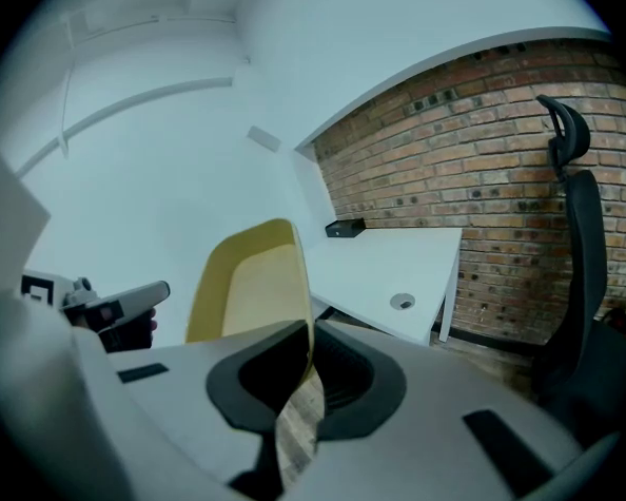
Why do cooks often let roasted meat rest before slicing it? Resting helps the meat hold on to its juices when it is cut.
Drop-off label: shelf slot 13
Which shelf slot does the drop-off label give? The label gives shelf slot 13.
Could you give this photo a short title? Gripper view of an office corner
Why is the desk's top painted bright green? It isn't green; it's white.
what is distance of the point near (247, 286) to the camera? 18.1 cm
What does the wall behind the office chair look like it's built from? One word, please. Brick
